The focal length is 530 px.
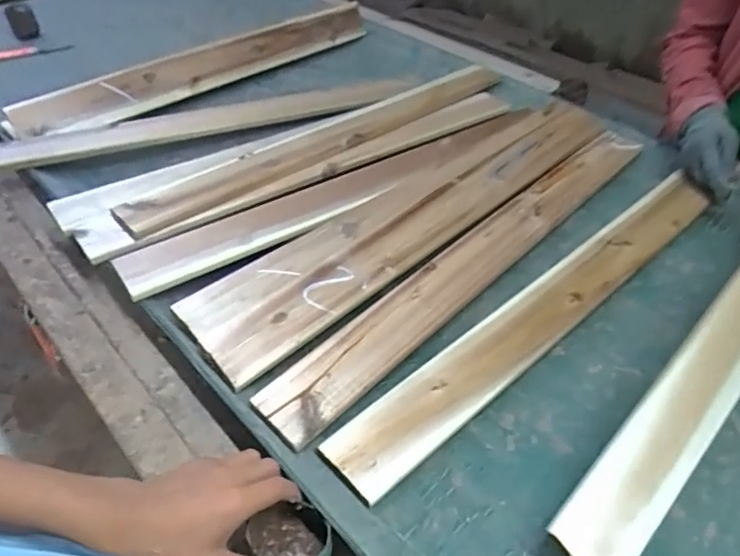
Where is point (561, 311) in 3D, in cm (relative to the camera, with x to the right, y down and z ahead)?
(21.6, 3.8, 59.6)

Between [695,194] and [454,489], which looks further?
[695,194]

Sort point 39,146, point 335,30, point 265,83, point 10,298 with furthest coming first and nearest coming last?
point 10,298, point 335,30, point 265,83, point 39,146

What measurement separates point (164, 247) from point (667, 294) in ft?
2.04

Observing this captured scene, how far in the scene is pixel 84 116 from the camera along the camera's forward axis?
0.87 metres

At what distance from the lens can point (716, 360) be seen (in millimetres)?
487

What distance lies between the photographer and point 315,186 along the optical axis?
0.74 m

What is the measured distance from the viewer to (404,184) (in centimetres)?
75.4

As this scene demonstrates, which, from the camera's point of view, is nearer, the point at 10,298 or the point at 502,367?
the point at 502,367

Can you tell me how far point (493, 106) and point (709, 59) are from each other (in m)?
0.33

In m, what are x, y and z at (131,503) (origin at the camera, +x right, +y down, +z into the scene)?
(-0.167, 0.158, 0.369)

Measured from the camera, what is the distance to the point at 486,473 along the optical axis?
485 mm

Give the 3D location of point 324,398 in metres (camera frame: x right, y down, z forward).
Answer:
(-0.043, 0.114, 0.498)

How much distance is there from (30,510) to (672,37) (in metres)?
1.05

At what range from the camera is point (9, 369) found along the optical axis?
156.1 cm

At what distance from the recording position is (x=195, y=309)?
0.57 metres

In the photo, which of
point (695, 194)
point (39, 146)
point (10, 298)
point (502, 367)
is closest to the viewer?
point (502, 367)

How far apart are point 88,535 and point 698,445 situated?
488 millimetres

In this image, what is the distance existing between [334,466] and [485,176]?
0.46 meters

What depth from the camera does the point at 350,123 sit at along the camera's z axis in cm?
83.7

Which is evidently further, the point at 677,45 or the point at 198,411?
the point at 677,45

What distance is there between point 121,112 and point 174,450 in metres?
0.61

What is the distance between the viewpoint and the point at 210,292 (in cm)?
59.2
